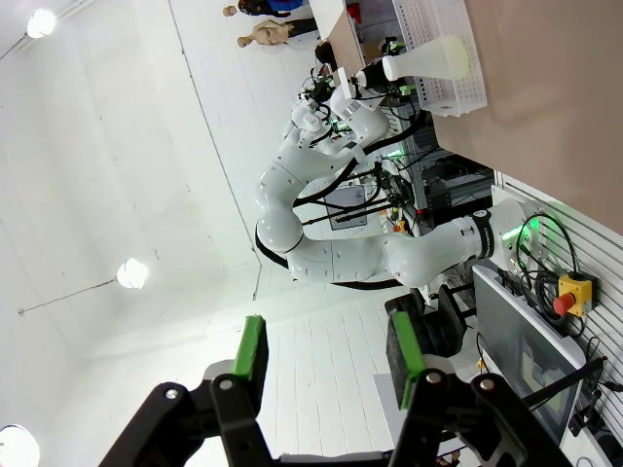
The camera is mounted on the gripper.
For this image, determine the depth of point (77, 87). I need it in cm. Round it. Answer: 391 cm
What is the depth value of point (70, 319)? I need it in cm. Round it. Answer: 401 cm
Range to point (304, 13)? I need it in cm. Round it. Answer: 403 cm
For the log: distance between point (161, 318) and point (217, 341)? I need it in cm. Round it. Answer: 121 cm
Measured from the camera, is point (217, 341) farther than point (161, 318)? Return a boolean. Answer: False
Distance of point (80, 133) from the lens? I need it in cm. Round it. Answer: 417 cm
